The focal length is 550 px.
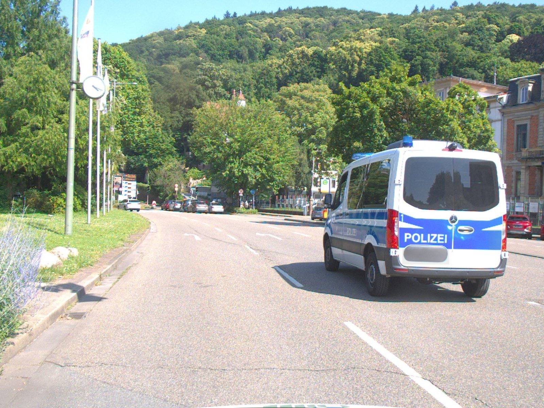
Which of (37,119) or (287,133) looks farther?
(287,133)

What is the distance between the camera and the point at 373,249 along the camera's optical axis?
923 centimetres

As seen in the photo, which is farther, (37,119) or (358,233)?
(37,119)

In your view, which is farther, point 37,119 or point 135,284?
point 37,119

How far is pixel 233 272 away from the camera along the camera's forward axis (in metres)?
11.8

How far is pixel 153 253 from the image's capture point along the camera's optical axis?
620 inches

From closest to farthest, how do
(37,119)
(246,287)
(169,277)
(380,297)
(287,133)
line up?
(380,297) → (246,287) → (169,277) → (37,119) → (287,133)

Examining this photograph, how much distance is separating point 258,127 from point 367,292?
210ft

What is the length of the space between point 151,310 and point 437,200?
458 centimetres

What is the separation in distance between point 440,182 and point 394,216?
103cm

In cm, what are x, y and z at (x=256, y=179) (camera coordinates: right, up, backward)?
(-204, 302, -7185)

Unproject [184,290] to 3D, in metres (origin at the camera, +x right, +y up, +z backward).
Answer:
(-1.47, -1.40, -9.29)

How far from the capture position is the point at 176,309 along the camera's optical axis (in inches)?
302

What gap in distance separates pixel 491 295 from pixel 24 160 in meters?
30.4

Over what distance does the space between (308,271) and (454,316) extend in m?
4.67

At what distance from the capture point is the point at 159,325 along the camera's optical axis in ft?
21.9

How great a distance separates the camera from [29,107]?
36019mm

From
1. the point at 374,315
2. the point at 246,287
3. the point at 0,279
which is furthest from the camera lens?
the point at 246,287

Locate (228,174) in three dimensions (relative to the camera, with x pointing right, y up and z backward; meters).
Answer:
(-5.62, 3.70, -71.78)

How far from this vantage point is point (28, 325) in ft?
19.7

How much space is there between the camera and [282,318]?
7.19 m

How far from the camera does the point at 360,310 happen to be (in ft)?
24.9

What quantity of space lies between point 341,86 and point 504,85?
1330 inches
